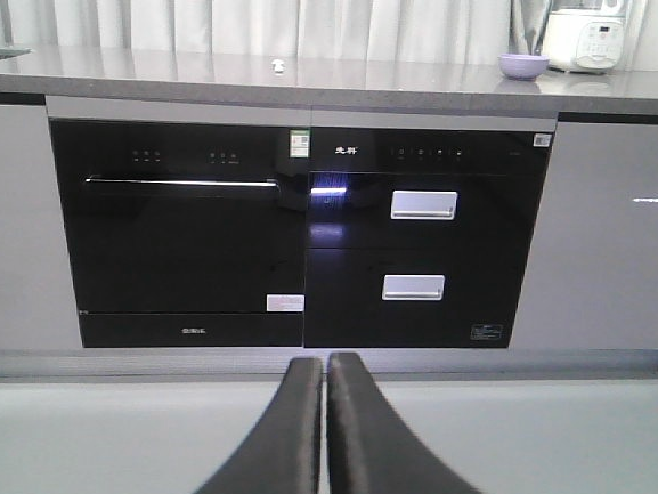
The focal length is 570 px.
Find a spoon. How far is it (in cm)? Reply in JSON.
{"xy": [275, 65], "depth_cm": 156.4}
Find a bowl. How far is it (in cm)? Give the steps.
Pixel: (522, 67)
Edges: (500, 67), (546, 67)
Span in pixels = 546 - 500 = 46 px
Actual span ~ 11.7 cm
Depth = focal length * actual span / span in pixels = 570 * 11.7 / 46 = 145.0 cm
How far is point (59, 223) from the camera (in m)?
1.380
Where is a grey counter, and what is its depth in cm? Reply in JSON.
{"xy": [173, 87], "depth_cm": 126.4}
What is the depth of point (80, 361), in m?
1.570
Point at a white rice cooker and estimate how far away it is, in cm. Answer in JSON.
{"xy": [584, 41], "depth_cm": 168.9}
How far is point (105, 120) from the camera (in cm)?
128.8
